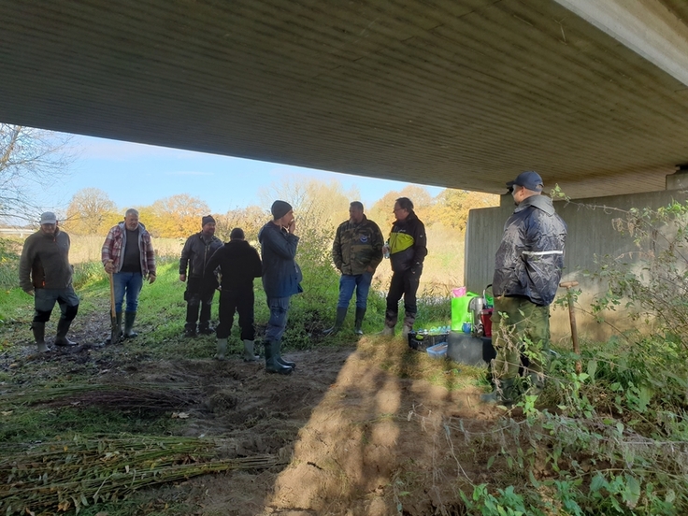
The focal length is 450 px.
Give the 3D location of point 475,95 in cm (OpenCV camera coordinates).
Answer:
(147, -181, 509)

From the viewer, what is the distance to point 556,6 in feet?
10.3

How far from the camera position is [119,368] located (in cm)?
570

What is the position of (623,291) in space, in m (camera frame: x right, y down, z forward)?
(2.25, 0.27, 3.67)

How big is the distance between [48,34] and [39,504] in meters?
3.27

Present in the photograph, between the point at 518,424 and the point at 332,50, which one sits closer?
the point at 518,424

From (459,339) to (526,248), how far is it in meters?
1.79

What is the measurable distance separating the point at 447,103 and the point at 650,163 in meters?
6.06

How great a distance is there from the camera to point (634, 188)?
43.1ft

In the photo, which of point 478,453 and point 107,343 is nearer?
point 478,453

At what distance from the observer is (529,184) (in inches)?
162

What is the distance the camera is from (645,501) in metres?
2.06

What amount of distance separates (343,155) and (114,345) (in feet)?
16.5

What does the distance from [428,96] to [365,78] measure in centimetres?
96

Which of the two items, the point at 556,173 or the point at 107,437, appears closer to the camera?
the point at 107,437

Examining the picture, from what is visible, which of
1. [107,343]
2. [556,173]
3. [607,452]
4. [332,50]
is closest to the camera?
[607,452]

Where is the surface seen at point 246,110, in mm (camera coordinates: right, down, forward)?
(-1195, -1802, 5566)

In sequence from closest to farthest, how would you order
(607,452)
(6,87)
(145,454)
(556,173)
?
(607,452) < (145,454) < (6,87) < (556,173)

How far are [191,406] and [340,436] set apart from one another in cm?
175

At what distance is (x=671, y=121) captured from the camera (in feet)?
19.9

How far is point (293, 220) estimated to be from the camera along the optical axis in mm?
5684

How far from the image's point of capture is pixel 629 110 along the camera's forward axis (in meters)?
5.55

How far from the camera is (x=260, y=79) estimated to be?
455 centimetres
